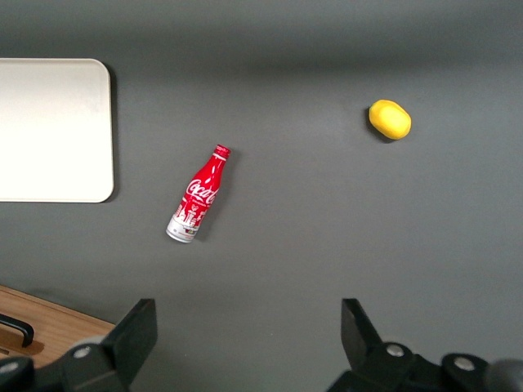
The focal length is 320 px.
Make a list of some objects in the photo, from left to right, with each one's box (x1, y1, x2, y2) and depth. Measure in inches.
- white tray: [0, 59, 114, 203]; 23.3 in
- wooden box: [0, 286, 114, 368]; 22.2 in
- red coca-cola bottle: [166, 145, 230, 243]; 22.2 in
- yellow lemon: [369, 100, 412, 140]; 21.7 in

